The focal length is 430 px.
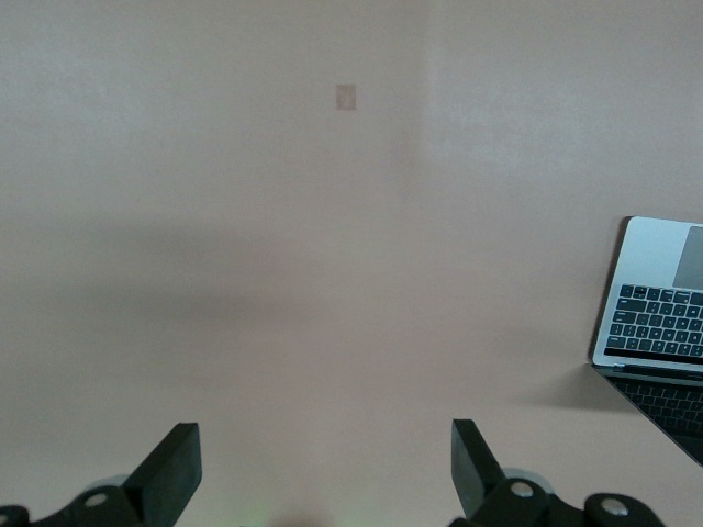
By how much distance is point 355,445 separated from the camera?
24.57 inches

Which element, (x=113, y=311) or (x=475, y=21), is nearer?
(x=475, y=21)

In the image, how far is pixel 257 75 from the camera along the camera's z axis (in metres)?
0.511

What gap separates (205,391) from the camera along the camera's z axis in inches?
23.69

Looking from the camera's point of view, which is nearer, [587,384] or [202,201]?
[202,201]

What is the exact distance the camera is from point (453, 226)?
0.555 metres

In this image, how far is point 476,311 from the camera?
58.1cm

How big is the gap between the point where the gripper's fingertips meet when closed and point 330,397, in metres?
0.459

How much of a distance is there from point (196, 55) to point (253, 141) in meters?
0.118

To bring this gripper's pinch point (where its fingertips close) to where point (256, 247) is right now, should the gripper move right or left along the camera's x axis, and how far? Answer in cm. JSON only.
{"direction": "left", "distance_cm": 11.8}

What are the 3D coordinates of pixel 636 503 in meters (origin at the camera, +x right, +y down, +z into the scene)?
(0.064, 0.053, 0.095)

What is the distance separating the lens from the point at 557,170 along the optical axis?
54.1cm

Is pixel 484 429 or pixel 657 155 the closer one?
pixel 657 155

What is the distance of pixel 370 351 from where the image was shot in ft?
1.941

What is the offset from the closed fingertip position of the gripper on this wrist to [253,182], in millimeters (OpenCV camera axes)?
(-119, -171, 375)

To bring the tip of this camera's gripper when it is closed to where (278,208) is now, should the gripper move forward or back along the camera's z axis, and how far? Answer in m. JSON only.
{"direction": "forward", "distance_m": 0.382}

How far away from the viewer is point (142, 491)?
0.113 meters

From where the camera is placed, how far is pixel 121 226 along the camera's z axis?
549mm

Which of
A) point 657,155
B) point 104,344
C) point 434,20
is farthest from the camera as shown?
point 104,344

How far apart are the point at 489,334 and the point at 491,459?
0.491m

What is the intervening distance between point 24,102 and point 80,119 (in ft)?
0.221

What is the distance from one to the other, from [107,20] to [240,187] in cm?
24.2

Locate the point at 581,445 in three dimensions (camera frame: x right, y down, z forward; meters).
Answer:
(0.338, 0.264, 0.630)

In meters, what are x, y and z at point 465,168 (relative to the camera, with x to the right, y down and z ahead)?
(0.140, -0.126, 0.539)

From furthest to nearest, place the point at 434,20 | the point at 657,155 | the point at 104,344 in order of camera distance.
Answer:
1. the point at 104,344
2. the point at 657,155
3. the point at 434,20

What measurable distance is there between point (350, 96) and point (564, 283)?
1.226 feet

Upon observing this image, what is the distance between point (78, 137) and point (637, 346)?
79.0 cm
